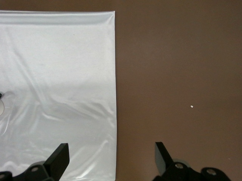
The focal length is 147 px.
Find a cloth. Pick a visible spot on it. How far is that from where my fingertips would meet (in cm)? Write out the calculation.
Where the fingertips would meet: at (112, 144), depth ≈ 16.4 cm
Cloth: at (57, 75), depth ≈ 55.1 cm
Forward = object depth − fingertip depth = 55.1 − 16.4 = 38.7 cm
Right of the fingertips ≈ -23.4 cm
Down from the fingertips ≈ -11.9 cm
Total distance = √(forward² + right² + down²) = √(38.7² + (-23.4)² + (-11.9)²) = 46.8 cm
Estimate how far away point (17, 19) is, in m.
0.513
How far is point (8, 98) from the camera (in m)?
0.563
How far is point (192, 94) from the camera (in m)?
0.570
